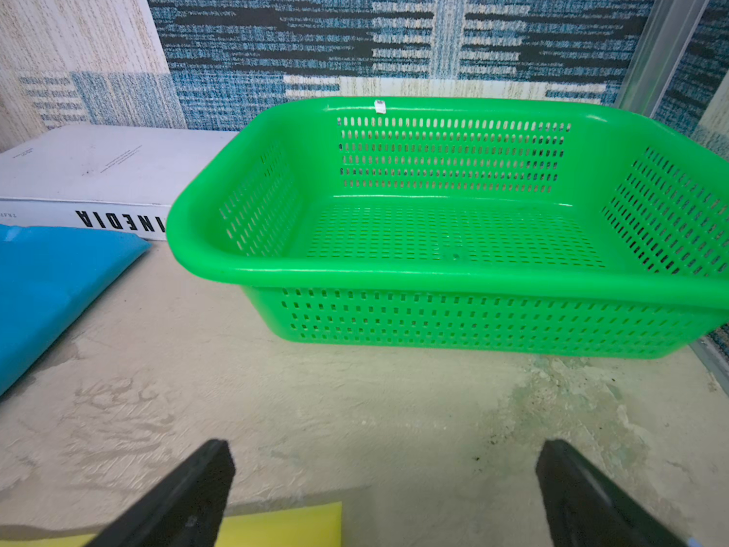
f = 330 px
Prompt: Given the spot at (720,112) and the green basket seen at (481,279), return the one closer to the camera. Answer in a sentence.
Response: Weighing the spot at (720,112) against the green basket seen at (481,279) for camera distance, the nearer is the green basket seen at (481,279).

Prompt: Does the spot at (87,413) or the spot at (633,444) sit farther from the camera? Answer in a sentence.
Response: In terms of distance to the camera, between the spot at (87,413) and the spot at (633,444) the larger belongs to the spot at (87,413).

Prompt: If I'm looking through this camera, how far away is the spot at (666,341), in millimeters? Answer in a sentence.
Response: From the viewpoint of this photo, the spot at (666,341) is 186 millimeters away.

